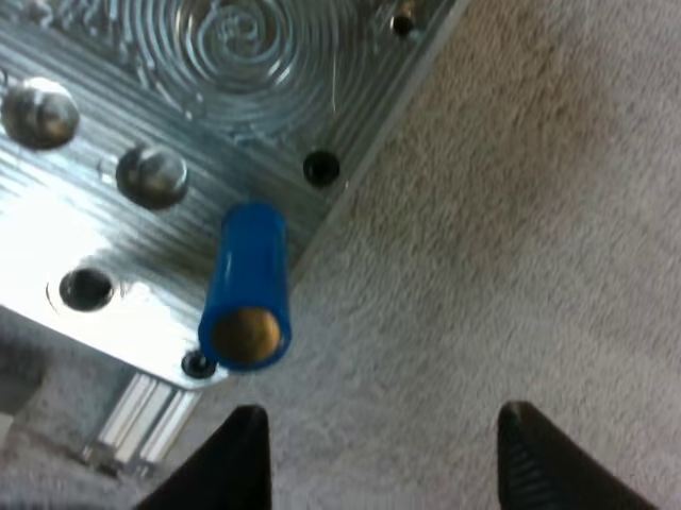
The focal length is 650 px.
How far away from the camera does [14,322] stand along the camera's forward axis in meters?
0.230

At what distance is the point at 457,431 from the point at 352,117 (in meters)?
0.153

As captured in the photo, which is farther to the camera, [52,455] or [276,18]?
[52,455]

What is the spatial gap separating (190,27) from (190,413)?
0.480 ft

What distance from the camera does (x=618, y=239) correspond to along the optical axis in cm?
27.1

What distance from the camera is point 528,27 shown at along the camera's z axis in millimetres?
245

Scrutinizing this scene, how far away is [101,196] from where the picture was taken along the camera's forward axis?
172mm

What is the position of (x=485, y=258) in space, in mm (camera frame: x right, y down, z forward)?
(55, -3, 261)

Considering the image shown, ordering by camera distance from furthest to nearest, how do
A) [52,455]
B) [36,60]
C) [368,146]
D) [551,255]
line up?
[551,255], [52,455], [368,146], [36,60]

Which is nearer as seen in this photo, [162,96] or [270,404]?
[162,96]

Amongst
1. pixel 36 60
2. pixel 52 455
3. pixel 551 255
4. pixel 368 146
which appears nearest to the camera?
pixel 36 60

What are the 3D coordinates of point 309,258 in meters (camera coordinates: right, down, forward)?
(-0.012, -0.002, 0.189)

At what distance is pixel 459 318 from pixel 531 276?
0.113 feet

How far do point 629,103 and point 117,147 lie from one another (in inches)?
7.73

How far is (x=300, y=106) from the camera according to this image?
0.178m

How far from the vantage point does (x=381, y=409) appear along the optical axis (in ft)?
0.874

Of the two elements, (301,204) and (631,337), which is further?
(631,337)

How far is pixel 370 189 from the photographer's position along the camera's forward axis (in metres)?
0.245

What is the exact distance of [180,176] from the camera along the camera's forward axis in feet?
0.574

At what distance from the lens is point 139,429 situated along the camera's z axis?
0.225 m

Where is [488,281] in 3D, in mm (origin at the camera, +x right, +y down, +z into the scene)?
(57, 6, 263)

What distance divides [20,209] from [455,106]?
0.504ft

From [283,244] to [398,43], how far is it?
0.066m
